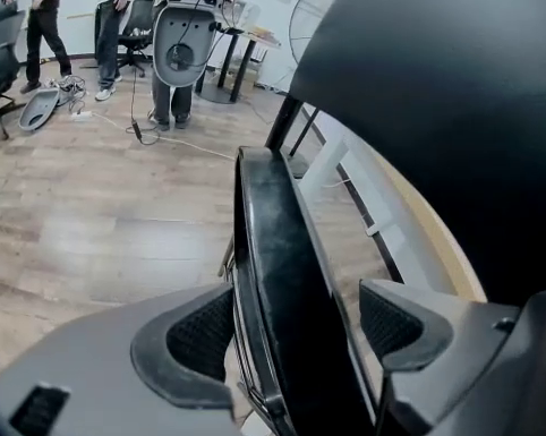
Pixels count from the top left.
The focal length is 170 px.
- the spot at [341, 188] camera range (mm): 1546
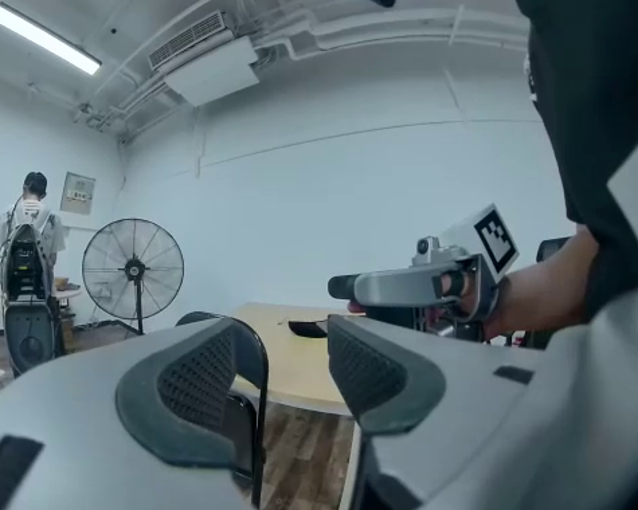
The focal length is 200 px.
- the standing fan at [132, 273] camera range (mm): 1130
